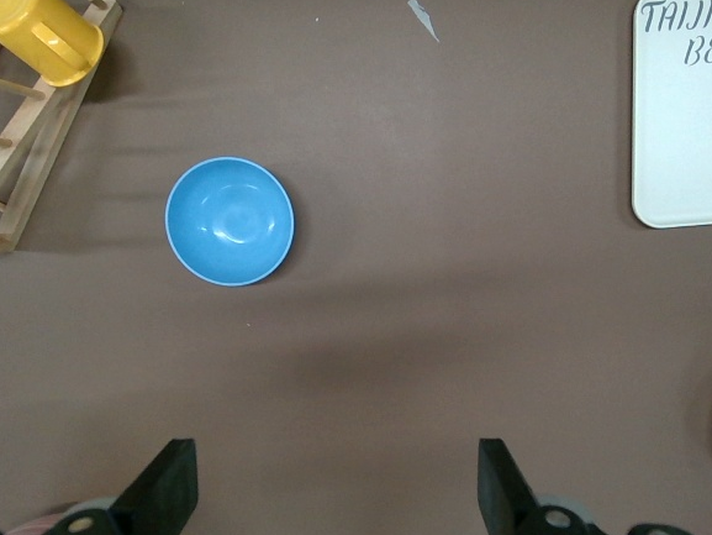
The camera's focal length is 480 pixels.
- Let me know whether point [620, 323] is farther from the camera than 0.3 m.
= Yes.
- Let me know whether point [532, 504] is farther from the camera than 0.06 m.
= Yes.
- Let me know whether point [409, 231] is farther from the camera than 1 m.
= No.
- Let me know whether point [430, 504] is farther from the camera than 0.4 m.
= Yes.
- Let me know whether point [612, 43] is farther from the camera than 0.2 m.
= Yes.
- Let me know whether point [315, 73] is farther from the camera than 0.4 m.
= Yes.
